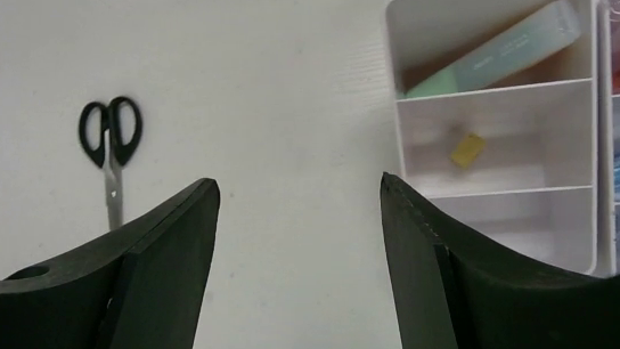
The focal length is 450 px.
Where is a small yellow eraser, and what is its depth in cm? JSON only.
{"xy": [470, 146], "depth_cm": 29.6}
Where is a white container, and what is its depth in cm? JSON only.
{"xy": [525, 193], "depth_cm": 30.2}
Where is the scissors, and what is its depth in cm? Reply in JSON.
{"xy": [113, 153], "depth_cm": 40.0}
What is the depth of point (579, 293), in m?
0.04
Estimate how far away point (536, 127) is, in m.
0.31
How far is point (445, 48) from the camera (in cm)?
27.7
